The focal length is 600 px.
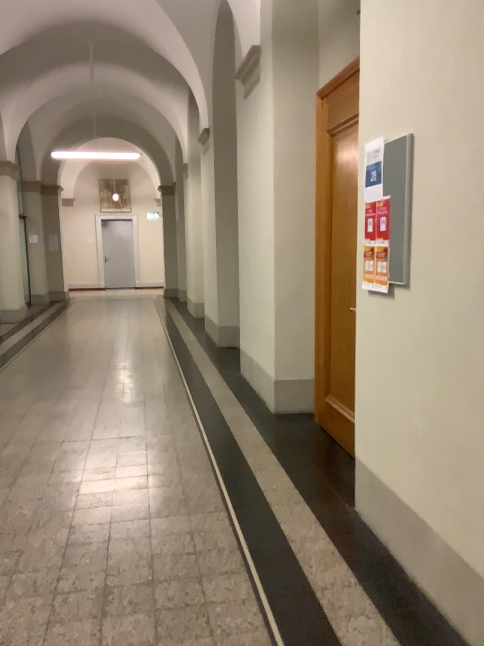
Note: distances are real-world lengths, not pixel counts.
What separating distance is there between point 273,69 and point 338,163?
1277 mm

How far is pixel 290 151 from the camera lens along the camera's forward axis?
15.7 feet

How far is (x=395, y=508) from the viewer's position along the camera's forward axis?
2680mm

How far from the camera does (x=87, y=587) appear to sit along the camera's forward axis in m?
2.48

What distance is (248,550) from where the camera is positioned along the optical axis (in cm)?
276

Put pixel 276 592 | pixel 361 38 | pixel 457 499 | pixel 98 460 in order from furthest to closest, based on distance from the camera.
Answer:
pixel 98 460, pixel 361 38, pixel 276 592, pixel 457 499

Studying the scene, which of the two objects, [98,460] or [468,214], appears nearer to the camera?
[468,214]

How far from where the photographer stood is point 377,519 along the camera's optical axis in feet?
9.35

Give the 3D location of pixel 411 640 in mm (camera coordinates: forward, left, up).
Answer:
(2098, -601, -1123)

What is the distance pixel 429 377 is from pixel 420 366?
0.27ft

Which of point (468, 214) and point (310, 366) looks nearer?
point (468, 214)

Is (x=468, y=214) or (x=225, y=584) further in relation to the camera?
(x=225, y=584)

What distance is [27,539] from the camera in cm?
290

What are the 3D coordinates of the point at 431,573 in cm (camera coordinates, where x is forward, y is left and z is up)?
(232, -74, -97)

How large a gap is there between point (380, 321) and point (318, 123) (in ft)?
6.89

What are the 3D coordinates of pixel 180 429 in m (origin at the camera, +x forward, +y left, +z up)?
(4.55, 0.47, -0.81)

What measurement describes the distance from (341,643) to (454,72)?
2.00 m

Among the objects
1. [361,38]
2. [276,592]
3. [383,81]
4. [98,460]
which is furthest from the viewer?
[98,460]

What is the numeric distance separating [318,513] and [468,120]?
6.73 ft

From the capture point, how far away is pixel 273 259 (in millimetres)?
4898

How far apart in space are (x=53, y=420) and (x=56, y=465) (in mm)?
996

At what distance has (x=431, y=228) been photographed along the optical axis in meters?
2.24

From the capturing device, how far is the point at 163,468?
149 inches
